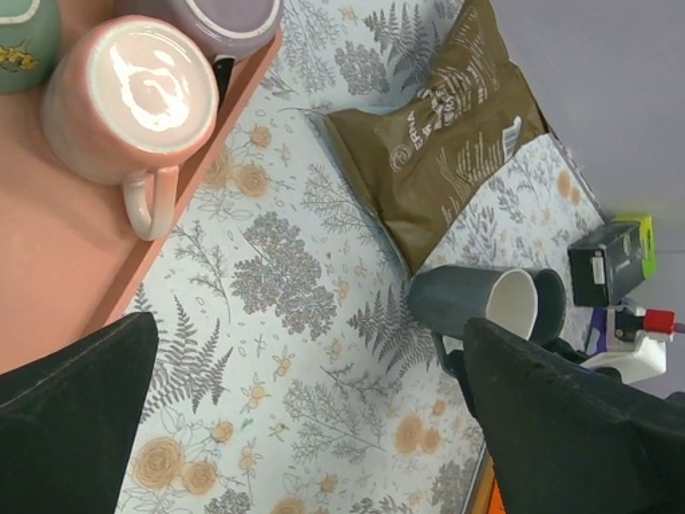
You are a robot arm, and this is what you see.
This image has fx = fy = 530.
The pink tray located at (22,254), compared to the mug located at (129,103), appears on the left side in the image.
The answer for where the pink tray located at (22,254) is vertically in the image relative to the mug is down.
